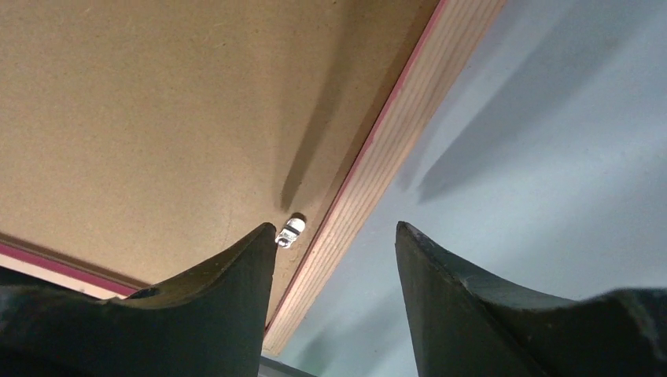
The camera's distance to point <335, 130> comes out to 132 mm.
In the real scene, point <631, 189> and point <318, 51> are separated by 137 mm, point to point.
Between point <554, 38> and point <174, 268>, the nearer to the camera turns out to be point <554, 38>.
In camera coordinates, point <318, 51> has a depth of 114 mm.
The distance from the camera to point <631, 189> is 137 mm.
The vector from point <342, 350> to point <554, 38> has a length of 230 mm.
